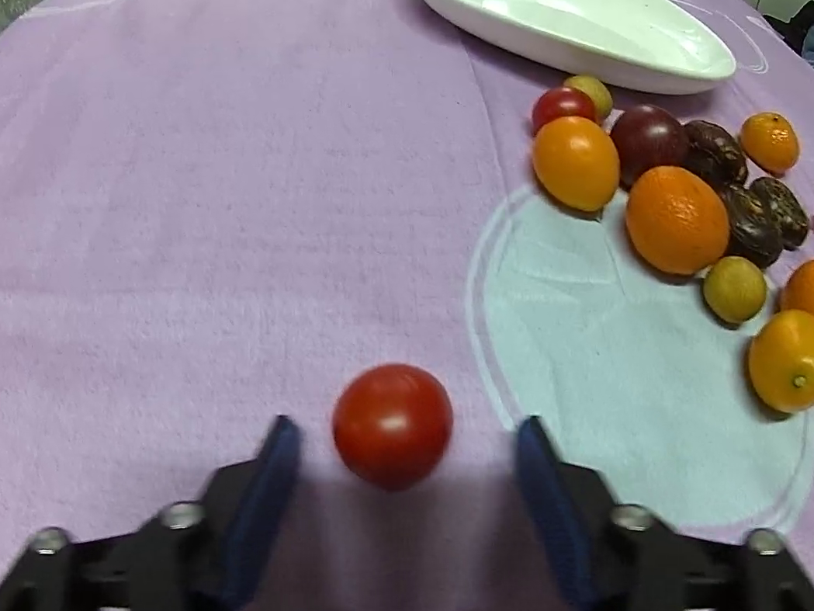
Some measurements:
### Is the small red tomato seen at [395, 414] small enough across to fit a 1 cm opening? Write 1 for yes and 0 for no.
0

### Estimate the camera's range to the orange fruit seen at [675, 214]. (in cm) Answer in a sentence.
The orange fruit seen at [675, 214] lies at roughly 15.1 cm from the camera.

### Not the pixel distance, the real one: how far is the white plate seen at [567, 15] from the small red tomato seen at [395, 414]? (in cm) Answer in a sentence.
The actual distance between the white plate seen at [567, 15] and the small red tomato seen at [395, 414] is close to 35.5 cm.

